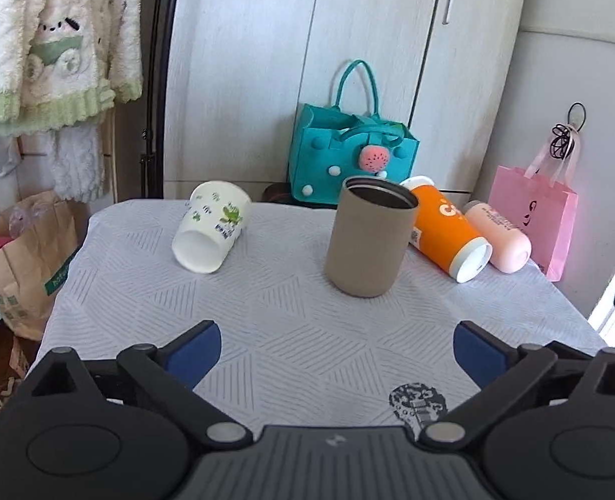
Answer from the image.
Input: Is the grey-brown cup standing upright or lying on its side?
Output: Standing upright
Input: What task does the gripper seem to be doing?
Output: Picking up or sorting cups
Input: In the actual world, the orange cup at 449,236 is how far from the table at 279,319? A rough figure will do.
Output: 22 cm
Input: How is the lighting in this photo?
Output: Bright and fairly even
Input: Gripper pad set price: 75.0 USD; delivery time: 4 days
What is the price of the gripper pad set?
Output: The gripper pad set costs 75.0 USD.
